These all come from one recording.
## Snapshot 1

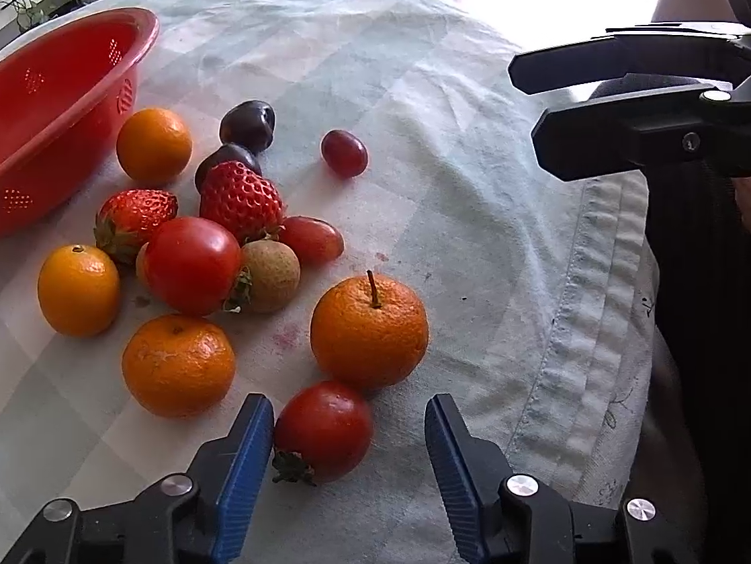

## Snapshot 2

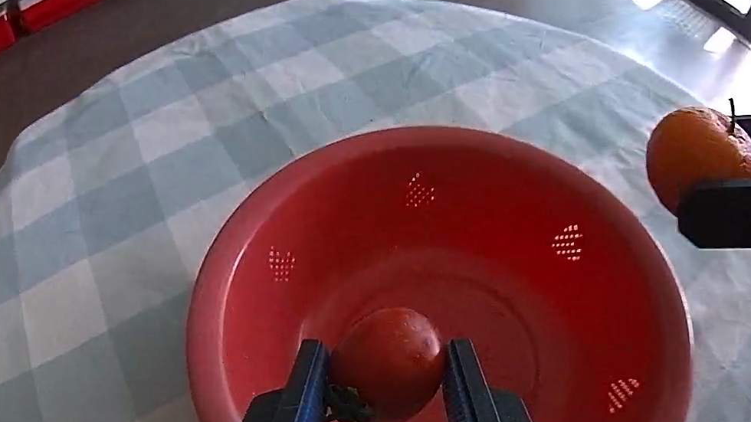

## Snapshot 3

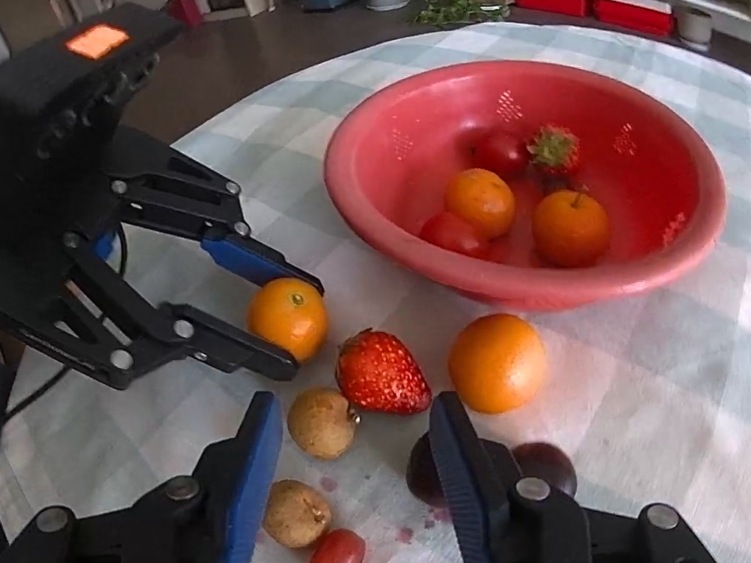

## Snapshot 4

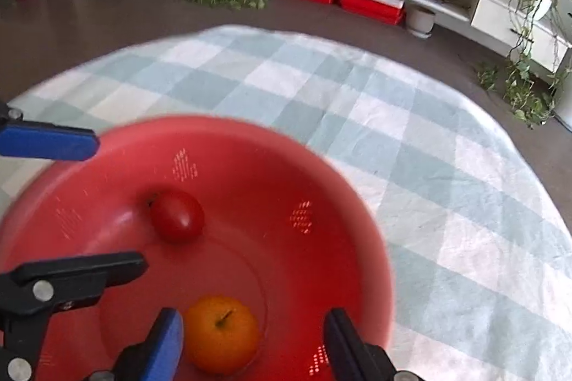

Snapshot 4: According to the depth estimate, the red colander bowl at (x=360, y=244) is 15cm from the camera.
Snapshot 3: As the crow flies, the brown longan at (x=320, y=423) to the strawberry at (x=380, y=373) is 3cm.
